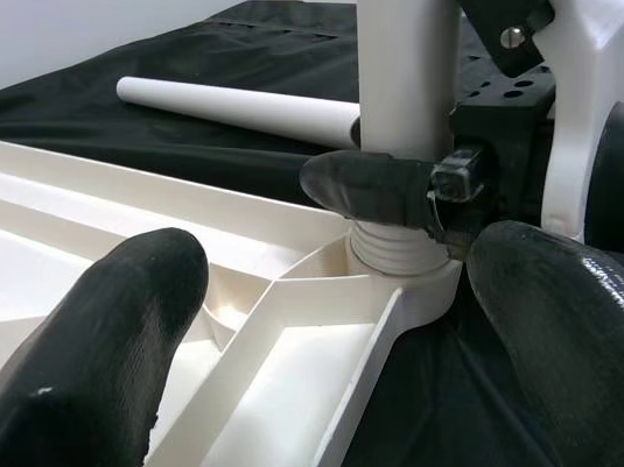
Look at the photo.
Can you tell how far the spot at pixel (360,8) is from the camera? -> About 155 mm
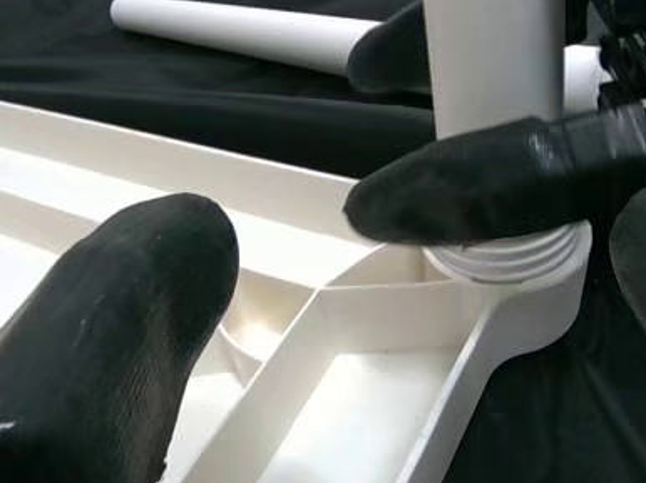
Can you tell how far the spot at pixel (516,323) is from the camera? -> About 204 mm
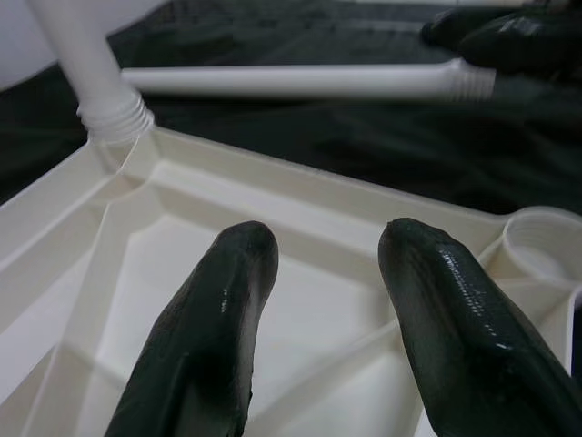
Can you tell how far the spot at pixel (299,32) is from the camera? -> About 496 mm
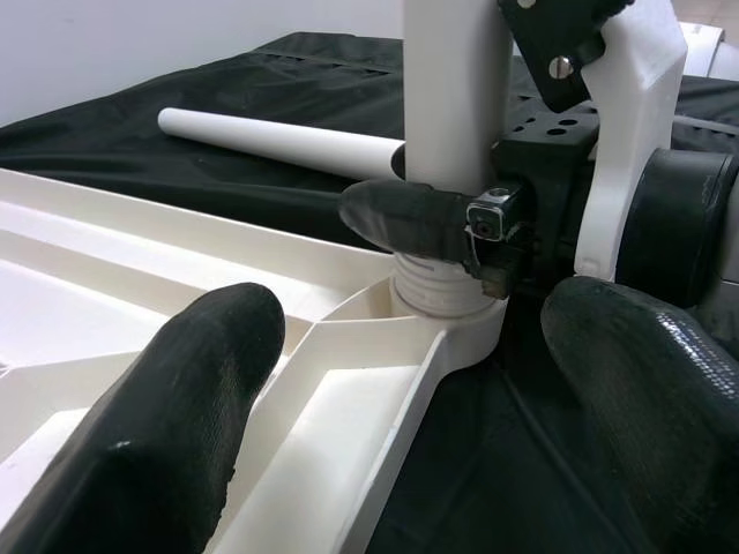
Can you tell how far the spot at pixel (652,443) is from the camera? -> About 66 mm
